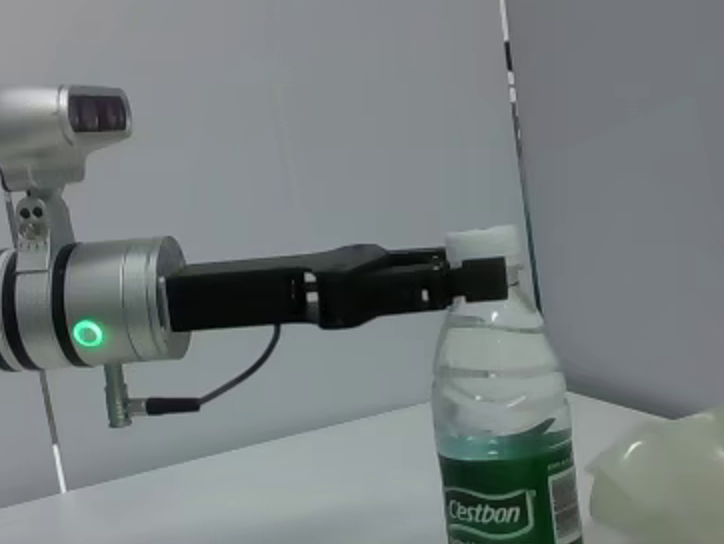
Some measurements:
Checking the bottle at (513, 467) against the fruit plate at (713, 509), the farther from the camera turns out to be the fruit plate.
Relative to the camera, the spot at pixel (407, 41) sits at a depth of 95.9 centimetres.
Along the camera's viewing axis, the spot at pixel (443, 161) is 97.5 centimetres out.
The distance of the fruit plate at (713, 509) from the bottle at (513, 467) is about 15.4 centimetres.
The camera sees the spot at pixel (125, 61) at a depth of 88.0 centimetres.
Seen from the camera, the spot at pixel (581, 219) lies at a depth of 93.1 centimetres.
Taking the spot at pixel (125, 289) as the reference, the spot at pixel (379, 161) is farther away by 41.0 centimetres.
